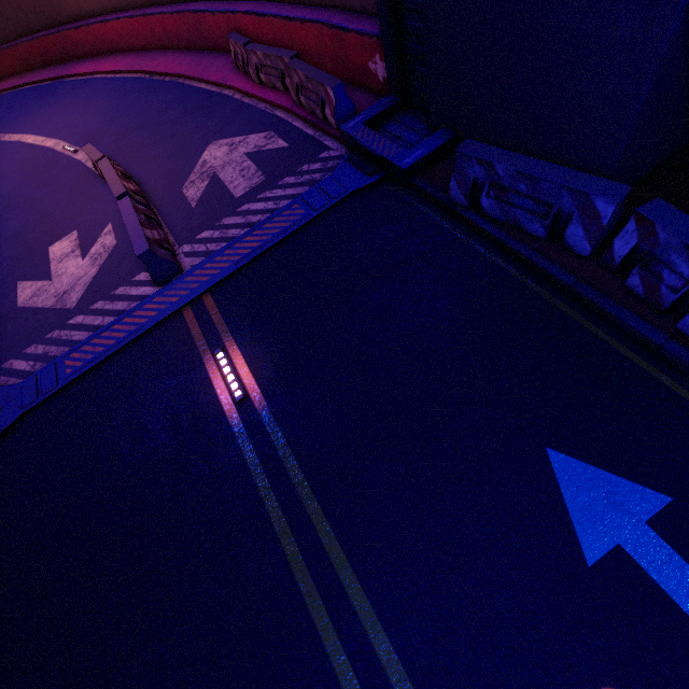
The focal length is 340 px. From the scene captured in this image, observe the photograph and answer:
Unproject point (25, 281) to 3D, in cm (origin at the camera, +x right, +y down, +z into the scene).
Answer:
(-868, -171, 937)

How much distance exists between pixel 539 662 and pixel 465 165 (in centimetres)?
639

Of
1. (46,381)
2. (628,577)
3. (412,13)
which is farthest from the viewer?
(46,381)

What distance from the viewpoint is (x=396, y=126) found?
7.78 metres

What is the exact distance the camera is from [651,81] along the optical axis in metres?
3.78

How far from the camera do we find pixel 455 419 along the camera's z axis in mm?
4578

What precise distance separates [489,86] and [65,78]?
23924 millimetres

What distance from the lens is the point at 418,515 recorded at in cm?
416

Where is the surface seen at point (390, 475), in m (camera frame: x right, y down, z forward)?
(0.59, 1.70, 4.46)

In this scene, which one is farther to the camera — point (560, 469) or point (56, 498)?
point (56, 498)

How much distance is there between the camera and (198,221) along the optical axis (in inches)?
334

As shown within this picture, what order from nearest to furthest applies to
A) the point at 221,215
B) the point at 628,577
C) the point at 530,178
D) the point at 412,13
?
the point at 628,577, the point at 530,178, the point at 412,13, the point at 221,215

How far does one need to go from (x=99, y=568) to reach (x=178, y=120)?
42.8ft

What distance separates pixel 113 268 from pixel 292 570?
8.09 metres

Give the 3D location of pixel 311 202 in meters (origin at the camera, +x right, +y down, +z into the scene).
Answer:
(-0.71, -3.08, 7.50)

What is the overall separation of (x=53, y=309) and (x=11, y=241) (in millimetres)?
4753

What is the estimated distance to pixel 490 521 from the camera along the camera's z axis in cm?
394

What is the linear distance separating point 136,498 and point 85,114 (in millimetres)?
17266

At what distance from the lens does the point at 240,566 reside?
14.5 feet

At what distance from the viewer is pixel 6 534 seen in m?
5.63

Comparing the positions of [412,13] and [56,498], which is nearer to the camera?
[56,498]

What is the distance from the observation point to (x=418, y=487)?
431cm

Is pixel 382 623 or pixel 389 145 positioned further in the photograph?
pixel 389 145
